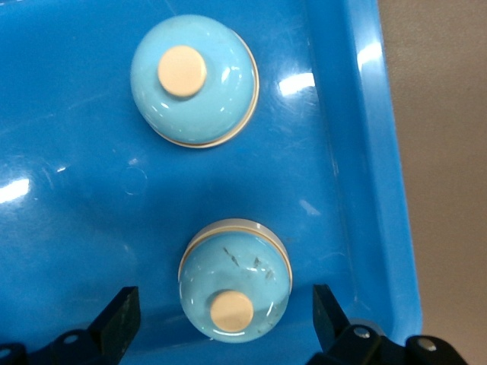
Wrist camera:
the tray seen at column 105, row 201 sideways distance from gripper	7.1 centimetres to the left
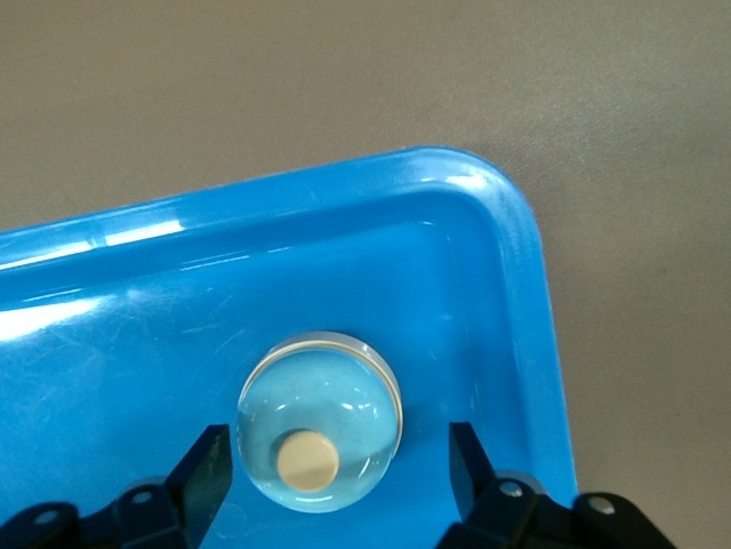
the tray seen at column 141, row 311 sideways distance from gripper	8.1 centimetres to the left
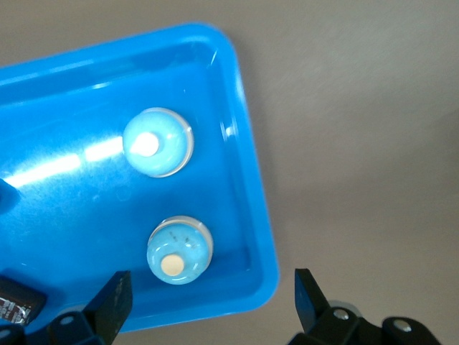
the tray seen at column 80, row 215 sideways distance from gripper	14.4 centimetres to the left
